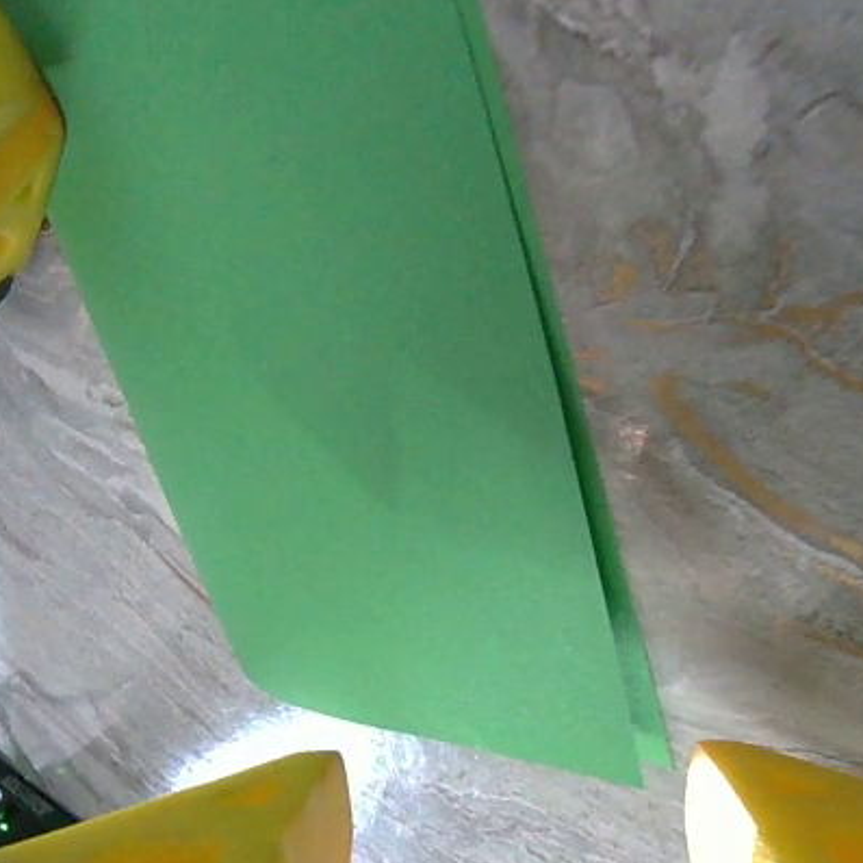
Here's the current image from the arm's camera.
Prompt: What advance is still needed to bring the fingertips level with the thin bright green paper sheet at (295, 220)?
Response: 0.042 m

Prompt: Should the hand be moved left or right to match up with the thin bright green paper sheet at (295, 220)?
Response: left

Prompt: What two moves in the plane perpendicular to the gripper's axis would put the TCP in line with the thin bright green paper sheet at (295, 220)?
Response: 0.029 m to the left, 0.054 m up

